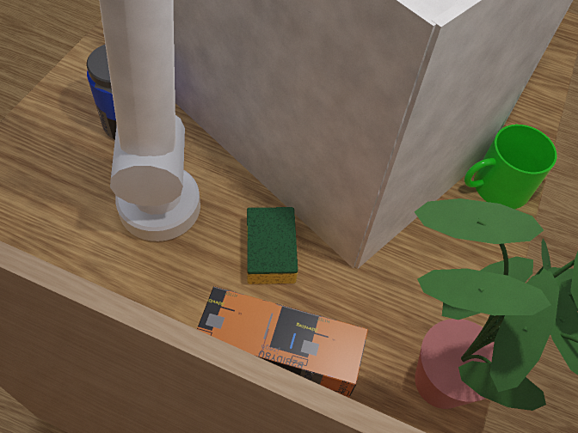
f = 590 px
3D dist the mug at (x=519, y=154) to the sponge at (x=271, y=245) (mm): 424
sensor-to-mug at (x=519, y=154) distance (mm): 912
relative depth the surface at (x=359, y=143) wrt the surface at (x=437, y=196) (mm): -241
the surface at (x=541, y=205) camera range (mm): 1912
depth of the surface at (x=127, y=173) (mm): 707
